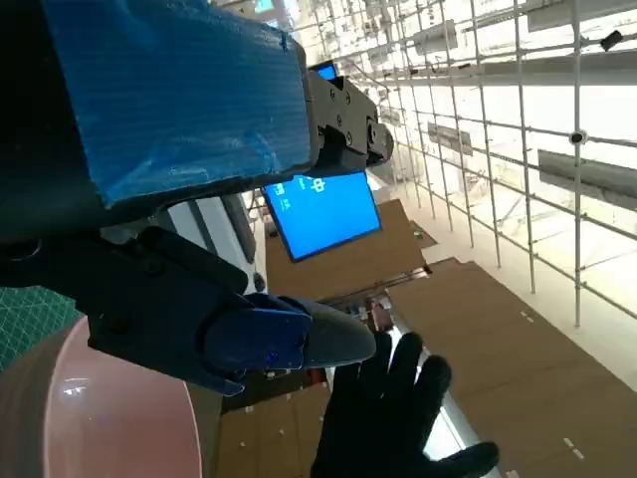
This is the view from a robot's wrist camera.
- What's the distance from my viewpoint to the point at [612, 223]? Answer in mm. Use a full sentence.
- The estimated depth of the point at [612, 223] from the camera is 2952 mm.
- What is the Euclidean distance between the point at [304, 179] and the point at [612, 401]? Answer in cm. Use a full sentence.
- The direct distance between the point at [304, 179] and the point at [612, 401] works out to 207.5 cm.
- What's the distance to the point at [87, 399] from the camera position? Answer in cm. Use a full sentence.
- The range from the camera to the point at [87, 399] is 27.0 cm.
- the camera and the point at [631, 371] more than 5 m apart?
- No
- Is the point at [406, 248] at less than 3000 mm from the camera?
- No
